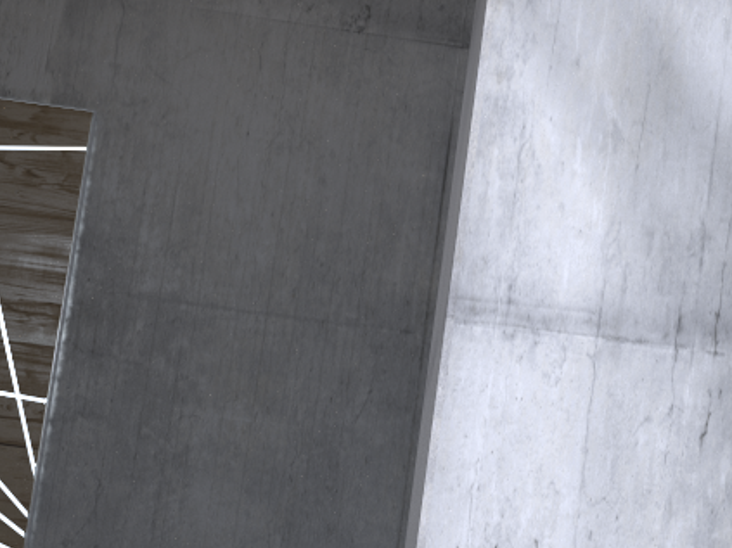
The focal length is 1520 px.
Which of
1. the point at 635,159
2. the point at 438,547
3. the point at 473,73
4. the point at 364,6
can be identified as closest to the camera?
the point at 438,547

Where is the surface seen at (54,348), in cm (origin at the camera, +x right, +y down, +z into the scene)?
(-95, 23, 473)

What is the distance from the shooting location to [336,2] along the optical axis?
5.03 m

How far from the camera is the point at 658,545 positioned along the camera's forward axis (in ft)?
4.16

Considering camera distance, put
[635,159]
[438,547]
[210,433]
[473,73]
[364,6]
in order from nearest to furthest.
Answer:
[438,547], [635,159], [473,73], [210,433], [364,6]

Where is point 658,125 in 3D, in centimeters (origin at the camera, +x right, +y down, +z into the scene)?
(26, -13, 136)

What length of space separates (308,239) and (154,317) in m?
0.54

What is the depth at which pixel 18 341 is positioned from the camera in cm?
474

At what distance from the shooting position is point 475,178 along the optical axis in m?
1.34

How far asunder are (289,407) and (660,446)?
11.4 feet

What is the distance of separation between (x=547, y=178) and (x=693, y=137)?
0.14 meters

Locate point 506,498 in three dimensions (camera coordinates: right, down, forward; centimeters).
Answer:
(12, 19, 128)

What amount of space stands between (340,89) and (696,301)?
3712mm

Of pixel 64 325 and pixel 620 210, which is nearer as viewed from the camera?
pixel 620 210

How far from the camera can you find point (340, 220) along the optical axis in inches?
191

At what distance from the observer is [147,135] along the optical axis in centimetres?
492

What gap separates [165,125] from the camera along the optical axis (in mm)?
4927

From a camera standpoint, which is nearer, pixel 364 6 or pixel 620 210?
pixel 620 210

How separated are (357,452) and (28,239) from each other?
1.21m

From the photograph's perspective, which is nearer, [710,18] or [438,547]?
[438,547]

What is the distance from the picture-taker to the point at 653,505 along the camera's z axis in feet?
4.18

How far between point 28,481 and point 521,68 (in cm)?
356

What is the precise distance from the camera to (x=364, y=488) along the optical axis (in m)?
4.66
